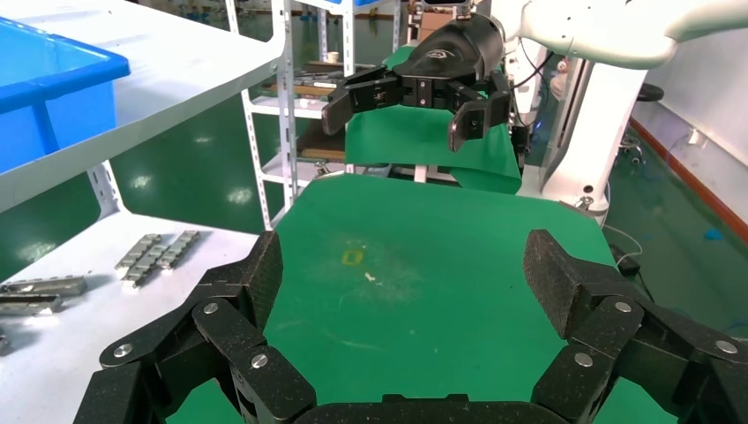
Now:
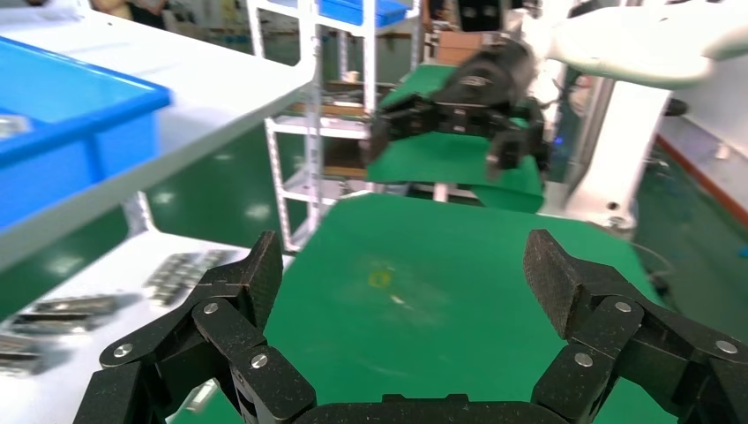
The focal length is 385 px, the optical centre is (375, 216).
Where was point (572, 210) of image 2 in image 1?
[549, 193]
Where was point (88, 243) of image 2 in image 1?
[60, 227]
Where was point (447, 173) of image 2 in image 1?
[423, 152]
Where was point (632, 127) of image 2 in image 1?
[607, 111]
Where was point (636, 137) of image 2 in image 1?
[611, 121]
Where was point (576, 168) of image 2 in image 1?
[554, 151]
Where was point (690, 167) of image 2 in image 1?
[663, 152]
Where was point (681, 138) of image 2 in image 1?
[656, 123]
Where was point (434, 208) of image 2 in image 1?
[412, 189]
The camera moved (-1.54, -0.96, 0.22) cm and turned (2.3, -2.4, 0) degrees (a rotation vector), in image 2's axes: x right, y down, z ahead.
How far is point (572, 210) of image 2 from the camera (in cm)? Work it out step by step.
In image 1: (549, 193)
Lens distortion: small
With the camera's turn undone = (549, 193) rotated by (-2.3, 2.4, 0) degrees = (569, 208)
Disparity in x = 569 - 572 = -3 px, too small to triangulate
Estimated depth ~ 188.5 cm
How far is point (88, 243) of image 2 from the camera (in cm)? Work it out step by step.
In image 1: (60, 227)
Lens distortion: small
With the camera's turn undone = (60, 227) rotated by (-2.3, 2.4, 0) degrees = (85, 242)
Disparity in x = 85 - 88 = -3 px, too small to triangulate
Estimated depth ~ 218.4 cm
